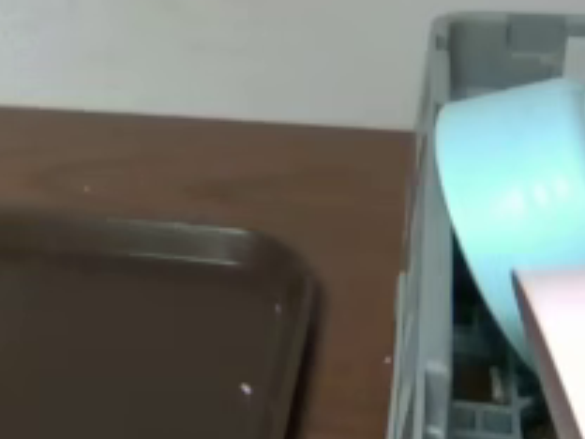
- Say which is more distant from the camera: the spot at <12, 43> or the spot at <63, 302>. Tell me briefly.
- The spot at <12, 43>, by depth.
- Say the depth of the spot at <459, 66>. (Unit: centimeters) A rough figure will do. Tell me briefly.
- Depth: 51 cm.
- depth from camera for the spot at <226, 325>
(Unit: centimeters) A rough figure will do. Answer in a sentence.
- The depth is 42 cm.
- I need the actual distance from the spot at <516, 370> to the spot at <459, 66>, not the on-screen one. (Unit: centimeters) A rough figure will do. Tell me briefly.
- approx 20 cm
